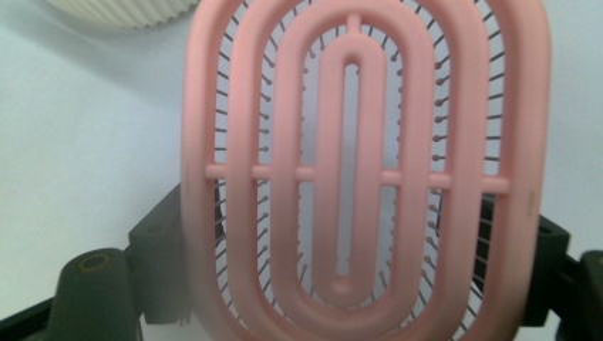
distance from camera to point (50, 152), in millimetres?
179 millimetres
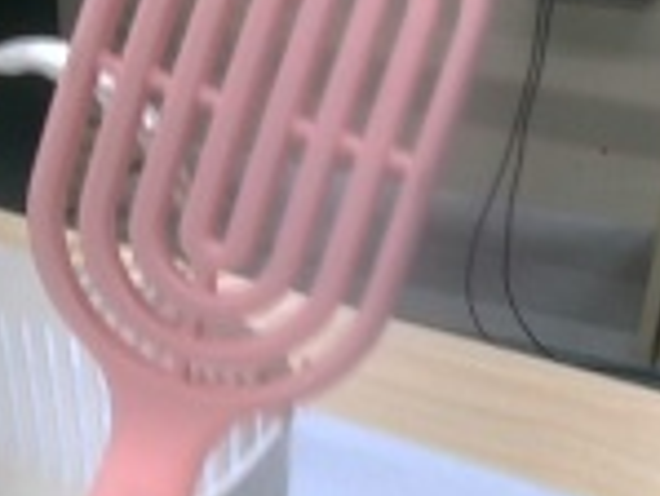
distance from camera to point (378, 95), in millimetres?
174 millimetres
